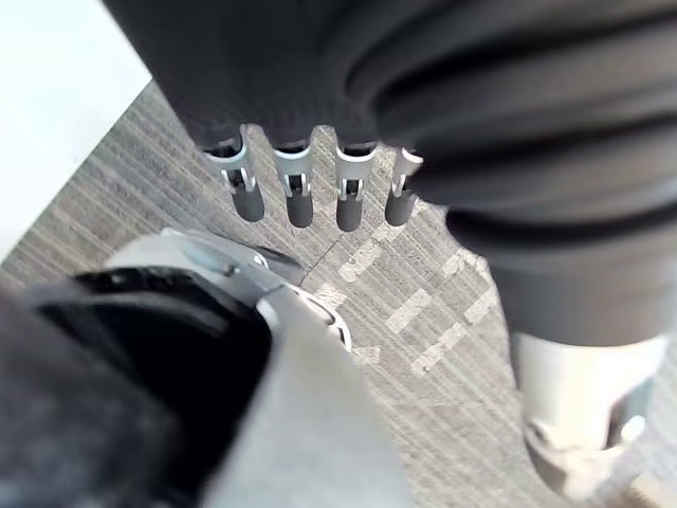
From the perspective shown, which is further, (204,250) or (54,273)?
(54,273)

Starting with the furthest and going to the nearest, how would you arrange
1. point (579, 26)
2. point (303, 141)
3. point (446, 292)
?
point (446, 292) > point (303, 141) > point (579, 26)

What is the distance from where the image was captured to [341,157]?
0.145 metres

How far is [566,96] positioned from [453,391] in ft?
2.853

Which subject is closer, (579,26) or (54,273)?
(579,26)

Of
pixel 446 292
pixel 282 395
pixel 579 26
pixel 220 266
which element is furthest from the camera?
pixel 446 292

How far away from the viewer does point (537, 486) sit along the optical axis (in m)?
0.920

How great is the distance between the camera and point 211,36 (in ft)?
0.219

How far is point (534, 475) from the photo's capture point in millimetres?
911

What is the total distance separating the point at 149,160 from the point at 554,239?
2.269 ft

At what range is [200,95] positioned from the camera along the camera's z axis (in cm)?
8.1

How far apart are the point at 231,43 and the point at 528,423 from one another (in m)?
0.132

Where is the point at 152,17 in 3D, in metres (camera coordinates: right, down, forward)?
(-0.040, -0.050, 0.064)

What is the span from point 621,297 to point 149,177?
0.698 metres

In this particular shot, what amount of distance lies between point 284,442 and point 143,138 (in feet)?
2.256

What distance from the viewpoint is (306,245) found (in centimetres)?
68.1

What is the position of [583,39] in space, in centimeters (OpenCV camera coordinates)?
(3.3, -3.2, 4.6)

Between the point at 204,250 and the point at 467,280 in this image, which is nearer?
the point at 204,250

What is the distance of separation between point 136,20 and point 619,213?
0.101m

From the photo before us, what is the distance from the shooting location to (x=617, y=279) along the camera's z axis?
0.217 feet

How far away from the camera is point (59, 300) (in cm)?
7.1

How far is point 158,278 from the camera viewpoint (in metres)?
0.105

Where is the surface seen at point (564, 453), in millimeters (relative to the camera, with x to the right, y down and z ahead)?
(65, 58, 98)
